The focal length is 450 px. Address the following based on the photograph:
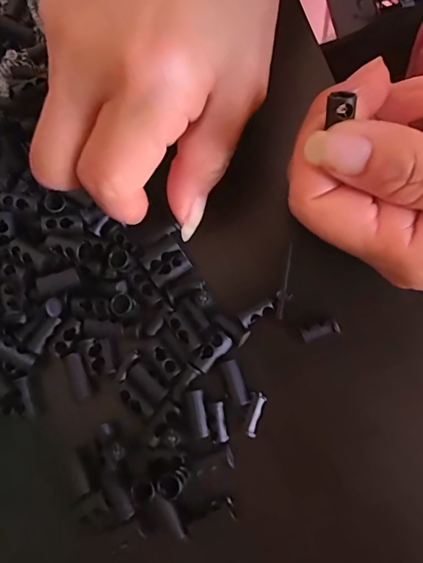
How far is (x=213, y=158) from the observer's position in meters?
0.167

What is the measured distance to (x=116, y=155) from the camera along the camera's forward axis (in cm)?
14.0

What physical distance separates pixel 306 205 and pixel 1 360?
0.148m

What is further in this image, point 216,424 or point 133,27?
point 216,424

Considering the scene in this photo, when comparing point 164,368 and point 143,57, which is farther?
point 164,368

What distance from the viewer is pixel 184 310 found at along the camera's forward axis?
0.195 meters

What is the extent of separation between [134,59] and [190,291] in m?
0.100

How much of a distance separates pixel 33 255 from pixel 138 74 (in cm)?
10.5

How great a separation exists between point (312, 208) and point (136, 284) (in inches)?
3.47

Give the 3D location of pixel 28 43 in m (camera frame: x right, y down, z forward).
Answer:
(-0.098, -0.128, 0.229)

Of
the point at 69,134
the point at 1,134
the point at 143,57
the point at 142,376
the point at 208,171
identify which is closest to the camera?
the point at 143,57

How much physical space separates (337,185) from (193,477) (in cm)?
12.6

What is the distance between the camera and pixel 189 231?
18.6 centimetres

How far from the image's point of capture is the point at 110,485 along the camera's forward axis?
0.192m

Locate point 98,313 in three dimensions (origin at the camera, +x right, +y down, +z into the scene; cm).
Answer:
(-4.9, 1.4, 19.8)

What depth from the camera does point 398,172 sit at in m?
0.128

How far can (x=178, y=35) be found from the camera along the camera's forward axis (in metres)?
0.124

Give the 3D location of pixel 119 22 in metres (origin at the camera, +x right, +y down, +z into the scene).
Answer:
(-0.028, -0.077, 0.126)

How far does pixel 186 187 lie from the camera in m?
0.174

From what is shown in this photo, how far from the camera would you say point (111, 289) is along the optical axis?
200 millimetres

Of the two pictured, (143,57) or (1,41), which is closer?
(143,57)

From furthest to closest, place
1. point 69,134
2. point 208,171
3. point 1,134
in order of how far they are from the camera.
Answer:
1. point 1,134
2. point 208,171
3. point 69,134

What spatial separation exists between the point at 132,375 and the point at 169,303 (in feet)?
0.109
